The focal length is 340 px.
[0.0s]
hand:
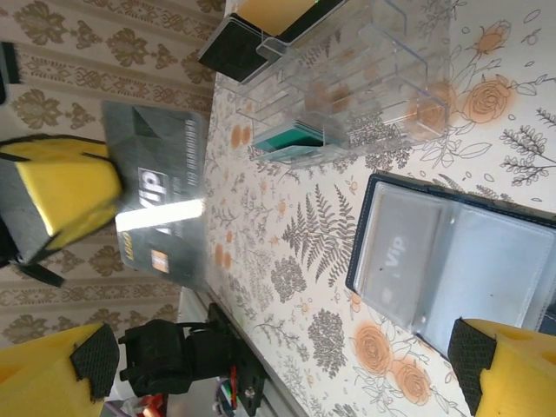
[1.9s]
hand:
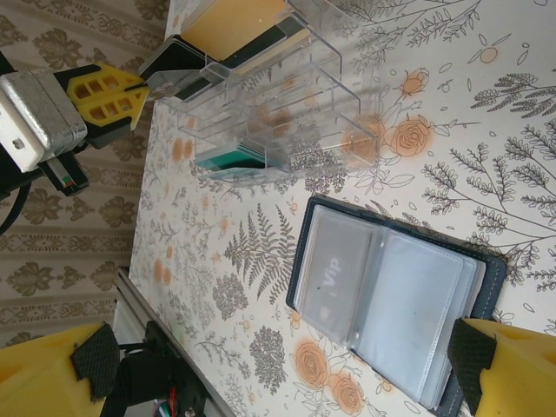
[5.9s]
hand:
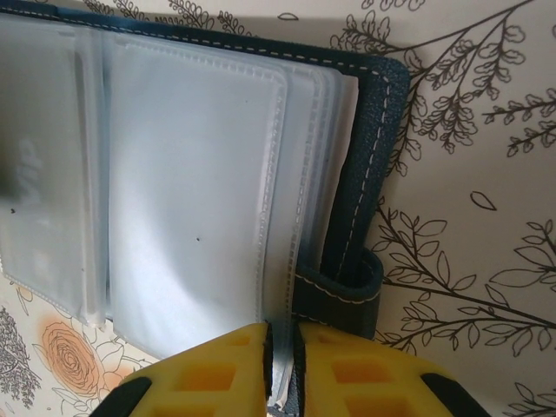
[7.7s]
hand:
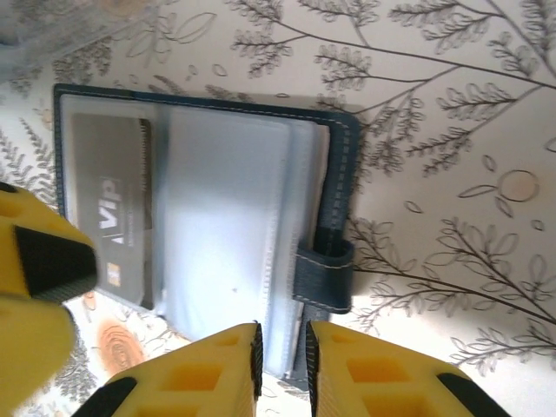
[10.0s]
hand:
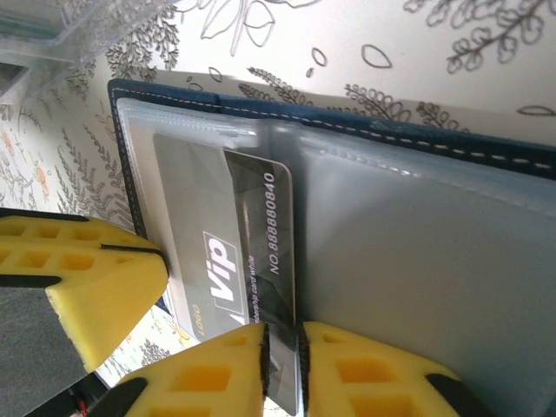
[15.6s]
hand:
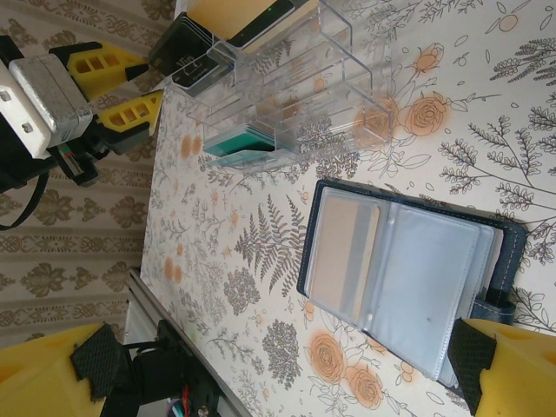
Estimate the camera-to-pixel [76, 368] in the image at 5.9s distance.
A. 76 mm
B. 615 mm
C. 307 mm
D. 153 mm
D
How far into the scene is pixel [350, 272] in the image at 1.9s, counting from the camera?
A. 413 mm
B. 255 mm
B
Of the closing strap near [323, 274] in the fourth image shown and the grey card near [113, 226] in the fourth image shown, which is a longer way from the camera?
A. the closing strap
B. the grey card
B
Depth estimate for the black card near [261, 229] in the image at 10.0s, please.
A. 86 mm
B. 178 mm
A
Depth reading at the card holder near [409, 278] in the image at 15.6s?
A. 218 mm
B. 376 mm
A
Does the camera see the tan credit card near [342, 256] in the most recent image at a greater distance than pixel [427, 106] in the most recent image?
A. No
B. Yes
B
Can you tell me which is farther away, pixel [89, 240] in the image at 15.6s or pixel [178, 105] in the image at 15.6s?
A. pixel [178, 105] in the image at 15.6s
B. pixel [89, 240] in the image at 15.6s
B
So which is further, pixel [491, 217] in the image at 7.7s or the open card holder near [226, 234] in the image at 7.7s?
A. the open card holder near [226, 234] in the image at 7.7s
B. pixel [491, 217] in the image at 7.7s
A
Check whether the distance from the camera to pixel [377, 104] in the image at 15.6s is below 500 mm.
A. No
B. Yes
B
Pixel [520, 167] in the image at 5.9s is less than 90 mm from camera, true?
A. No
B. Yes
B
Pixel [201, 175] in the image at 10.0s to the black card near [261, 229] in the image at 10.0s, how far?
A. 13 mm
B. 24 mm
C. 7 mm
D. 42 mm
B
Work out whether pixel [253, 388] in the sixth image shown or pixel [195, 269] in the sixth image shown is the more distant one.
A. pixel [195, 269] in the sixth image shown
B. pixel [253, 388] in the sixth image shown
A
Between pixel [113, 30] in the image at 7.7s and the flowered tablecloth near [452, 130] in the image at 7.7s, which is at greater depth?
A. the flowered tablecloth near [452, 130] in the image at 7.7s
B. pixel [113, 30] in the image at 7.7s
B
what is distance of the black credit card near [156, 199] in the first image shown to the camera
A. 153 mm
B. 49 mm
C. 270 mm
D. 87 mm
A
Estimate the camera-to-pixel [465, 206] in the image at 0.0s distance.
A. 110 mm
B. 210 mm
B
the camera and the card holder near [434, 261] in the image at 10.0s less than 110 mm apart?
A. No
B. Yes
B
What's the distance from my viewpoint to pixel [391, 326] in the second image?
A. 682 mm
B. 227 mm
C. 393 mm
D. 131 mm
B
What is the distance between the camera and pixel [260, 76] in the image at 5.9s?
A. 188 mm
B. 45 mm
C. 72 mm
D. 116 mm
C
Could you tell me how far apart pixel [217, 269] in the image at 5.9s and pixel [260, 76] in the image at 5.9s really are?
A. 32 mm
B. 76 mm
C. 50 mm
C
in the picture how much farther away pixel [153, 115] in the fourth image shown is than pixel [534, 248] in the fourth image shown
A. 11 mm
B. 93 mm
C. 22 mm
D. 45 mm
D
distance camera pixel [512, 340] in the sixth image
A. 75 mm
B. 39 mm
A
